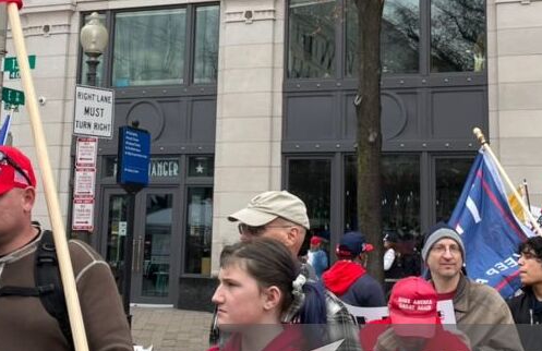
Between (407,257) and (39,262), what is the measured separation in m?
16.2

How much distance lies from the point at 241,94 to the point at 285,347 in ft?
59.4

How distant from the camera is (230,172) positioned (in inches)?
809

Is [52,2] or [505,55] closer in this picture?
[505,55]

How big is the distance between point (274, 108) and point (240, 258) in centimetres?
1777

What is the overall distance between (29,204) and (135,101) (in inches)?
748

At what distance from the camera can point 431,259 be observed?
4.75 m

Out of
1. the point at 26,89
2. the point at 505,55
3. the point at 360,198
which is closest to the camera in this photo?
the point at 26,89

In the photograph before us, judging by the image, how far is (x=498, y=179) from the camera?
920 cm

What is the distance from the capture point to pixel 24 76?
11.8 ft

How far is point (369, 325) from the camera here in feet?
14.5

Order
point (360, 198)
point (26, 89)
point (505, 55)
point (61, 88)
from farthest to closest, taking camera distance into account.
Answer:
point (61, 88) > point (505, 55) > point (360, 198) > point (26, 89)

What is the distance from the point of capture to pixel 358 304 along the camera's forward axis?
7197 millimetres

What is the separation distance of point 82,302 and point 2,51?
18.2 m

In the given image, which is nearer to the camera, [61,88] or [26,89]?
[26,89]

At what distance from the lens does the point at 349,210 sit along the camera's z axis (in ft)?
64.8

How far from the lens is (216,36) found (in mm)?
21589

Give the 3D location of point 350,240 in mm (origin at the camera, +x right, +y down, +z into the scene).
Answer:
(722, 581, 7877)

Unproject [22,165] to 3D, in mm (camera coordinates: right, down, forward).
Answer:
(-946, -42, 3263)

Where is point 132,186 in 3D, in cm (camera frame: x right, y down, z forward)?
(-209, 16, 1295)

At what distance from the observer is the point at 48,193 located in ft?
11.1

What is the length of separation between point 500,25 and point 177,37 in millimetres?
8112

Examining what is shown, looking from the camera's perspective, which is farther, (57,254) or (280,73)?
(280,73)
